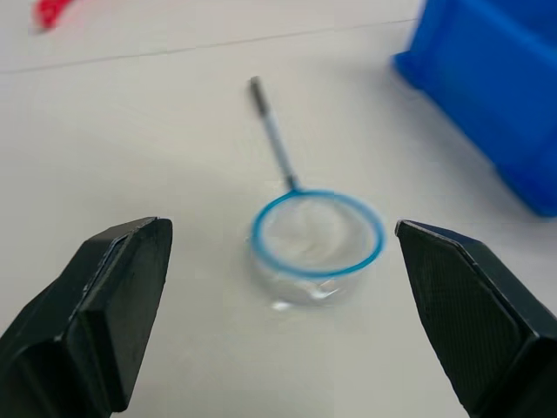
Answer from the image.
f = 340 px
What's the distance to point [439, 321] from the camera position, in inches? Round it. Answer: 3
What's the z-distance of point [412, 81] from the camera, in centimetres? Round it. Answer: 29
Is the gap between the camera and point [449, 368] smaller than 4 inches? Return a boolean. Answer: True
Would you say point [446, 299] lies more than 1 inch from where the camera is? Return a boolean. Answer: True
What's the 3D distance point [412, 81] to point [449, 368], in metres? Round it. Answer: 0.27
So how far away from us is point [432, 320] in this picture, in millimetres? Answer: 82
